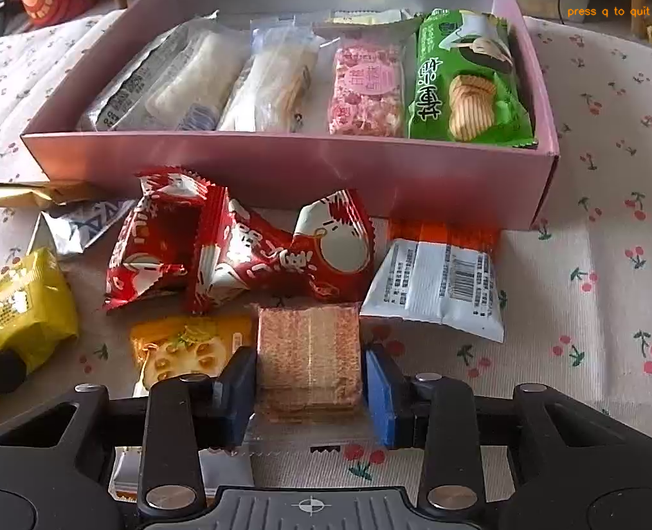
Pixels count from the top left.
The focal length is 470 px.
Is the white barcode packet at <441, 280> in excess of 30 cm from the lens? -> no
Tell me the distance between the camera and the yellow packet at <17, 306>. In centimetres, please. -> 16.1
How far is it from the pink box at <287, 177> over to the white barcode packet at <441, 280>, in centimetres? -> 7.3
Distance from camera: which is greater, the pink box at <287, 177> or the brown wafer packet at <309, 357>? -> pink box
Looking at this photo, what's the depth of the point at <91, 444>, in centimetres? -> 7.0
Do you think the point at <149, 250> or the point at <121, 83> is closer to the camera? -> point at <149, 250>
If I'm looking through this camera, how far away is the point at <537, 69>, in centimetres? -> 18.7
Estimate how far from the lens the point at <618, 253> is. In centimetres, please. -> 17.8
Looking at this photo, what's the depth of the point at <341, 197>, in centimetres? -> 18.2
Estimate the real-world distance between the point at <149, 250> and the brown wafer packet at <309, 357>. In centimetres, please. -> 8.6
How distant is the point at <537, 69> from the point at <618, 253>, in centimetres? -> 8.8
